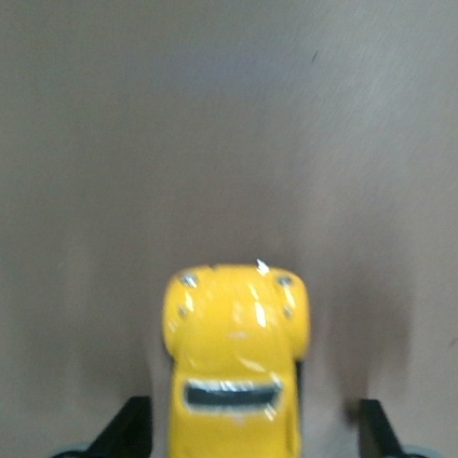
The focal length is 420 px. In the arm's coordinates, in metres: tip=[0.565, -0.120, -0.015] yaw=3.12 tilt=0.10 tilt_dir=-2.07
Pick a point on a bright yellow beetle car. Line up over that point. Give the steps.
Bright yellow beetle car: pixel (234, 389)
Where the gripper would land: (258, 413)
Offset right in the image ~ -0.006 m
Offset up in the image ~ 0.026 m
Image right, in the arm's axes = (cos(yaw), sin(yaw)) = (cos(3.12), sin(3.12)) = (-1.000, 0.022)
Image up, in the arm's axes = (-sin(yaw), cos(yaw)) = (-0.022, -1.000)
Move = offset right * image right + offset up * image up = -0.006 * (-1.000, 0.022) + 0.026 * (-0.022, -1.000) = (0.005, -0.026) m
Target = tip + move = (0.565, -0.120) + (0.005, -0.026) = (0.570, -0.146) m
Distance to move = sqrt(0.005**2 + (-0.026)**2) = 0.026 m
Lined up before the move (within 0.02 m)? 0.026 >= 0.02, so no
